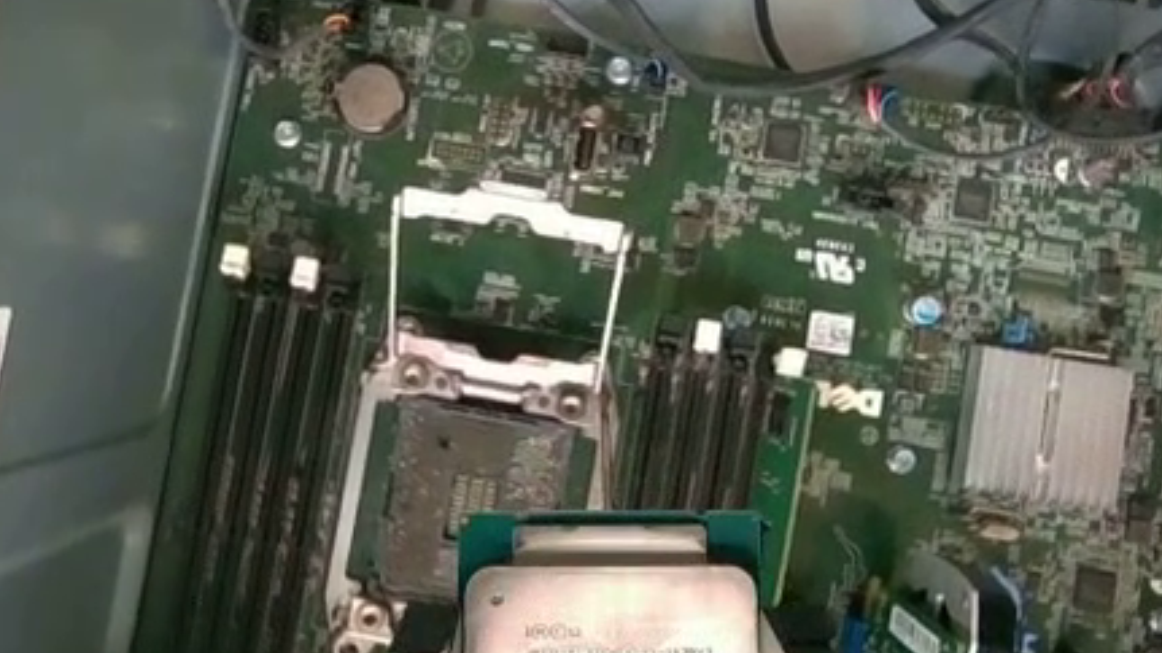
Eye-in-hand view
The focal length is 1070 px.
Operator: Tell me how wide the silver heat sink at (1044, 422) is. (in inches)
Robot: I'd say 2 in.
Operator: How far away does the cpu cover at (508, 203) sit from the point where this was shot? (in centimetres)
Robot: Looks like 32 cm.
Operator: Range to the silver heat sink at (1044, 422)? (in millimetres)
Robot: 303 mm from the camera.
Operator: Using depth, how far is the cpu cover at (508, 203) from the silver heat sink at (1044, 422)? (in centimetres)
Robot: Best guess: 17 cm.
